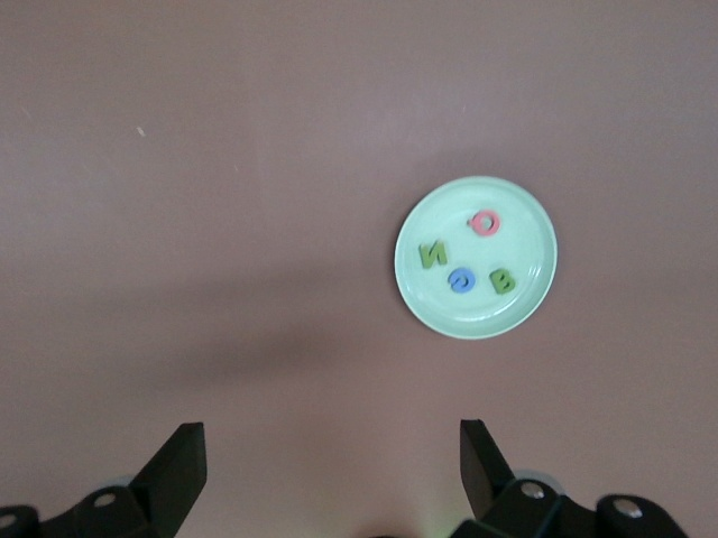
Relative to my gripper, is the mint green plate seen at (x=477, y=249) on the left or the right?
right
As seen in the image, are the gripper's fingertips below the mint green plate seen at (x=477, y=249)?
yes
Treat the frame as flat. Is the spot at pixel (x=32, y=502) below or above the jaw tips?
below
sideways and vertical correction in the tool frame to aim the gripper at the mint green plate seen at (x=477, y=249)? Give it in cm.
15.9 right, 4.2 up
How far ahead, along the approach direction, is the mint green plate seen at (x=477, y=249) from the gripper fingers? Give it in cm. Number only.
38.5
